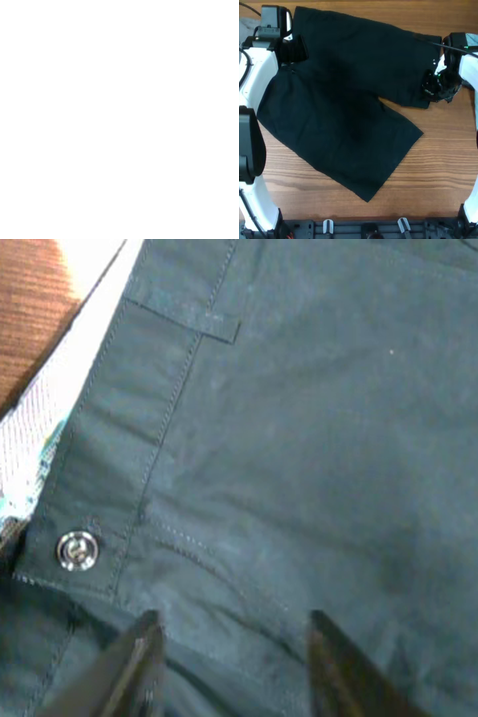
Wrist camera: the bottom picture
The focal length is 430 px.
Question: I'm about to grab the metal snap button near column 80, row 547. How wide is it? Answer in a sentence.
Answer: My estimate is 16 mm.

